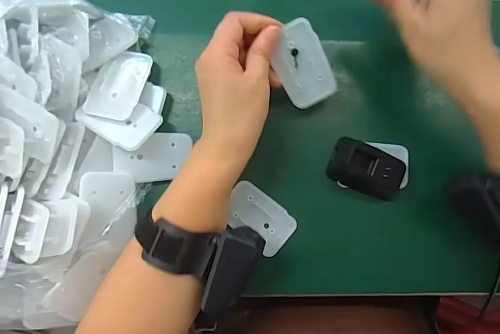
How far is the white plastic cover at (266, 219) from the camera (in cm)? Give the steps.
Opposite edges: (233, 188), (290, 237)
Actual size ≈ 7.1 cm
Size in the image = √((290 − 233)² + (237 − 188)²) = 75 px
Focal length ≈ 350 px
Distance = focal length × actual size / size in the image = 350 × 7.1 / 75 = 33.1 cm
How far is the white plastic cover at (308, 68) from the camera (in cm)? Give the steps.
Opposite edges: (283, 25), (322, 100)
Actual size ≈ 7.4 cm
Size in the image = √((322 − 283)² + (100 − 25)²) = 85 px
Distance = focal length × actual size / size in the image = 350 × 7.4 / 85 = 30.5 cm
